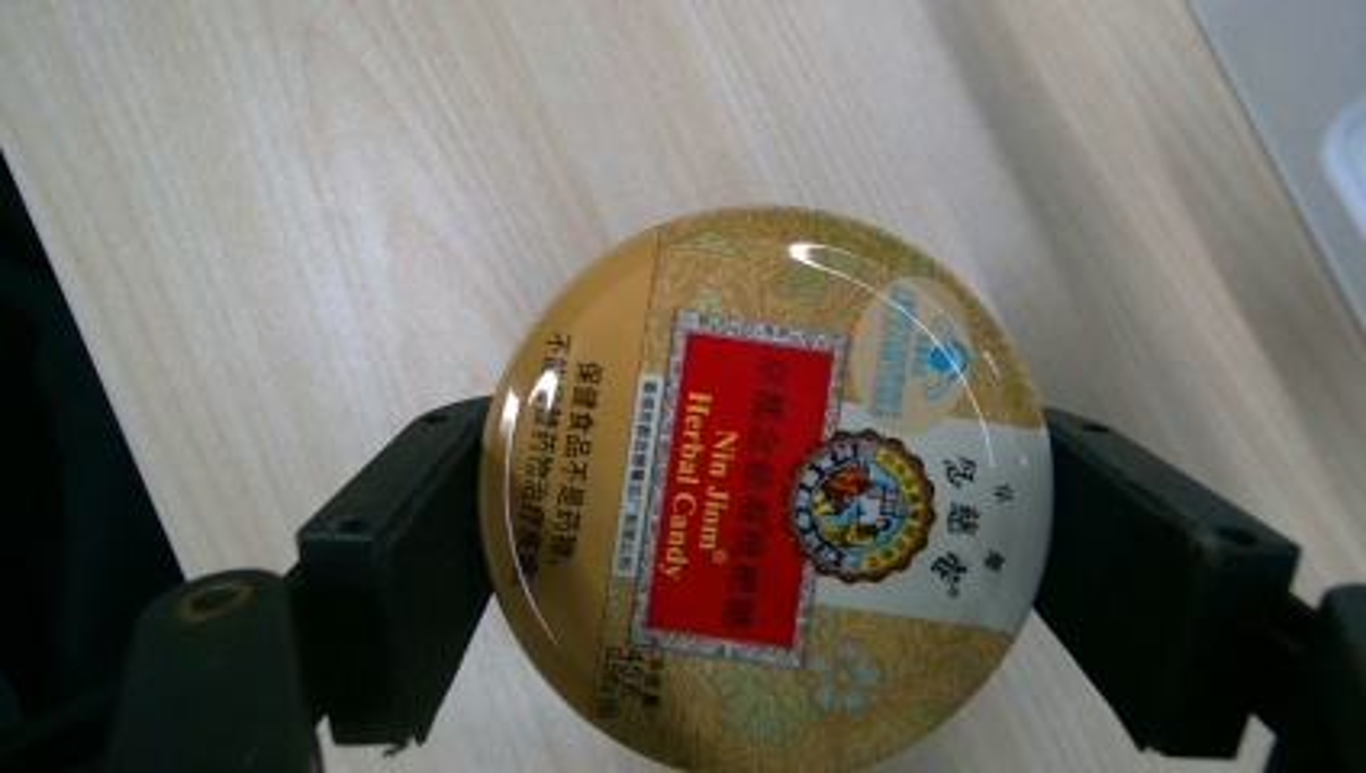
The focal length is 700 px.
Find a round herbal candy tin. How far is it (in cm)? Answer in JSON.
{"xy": [765, 487], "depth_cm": 7.2}
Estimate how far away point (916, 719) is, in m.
0.072
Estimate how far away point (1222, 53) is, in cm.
13.9
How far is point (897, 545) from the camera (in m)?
0.072
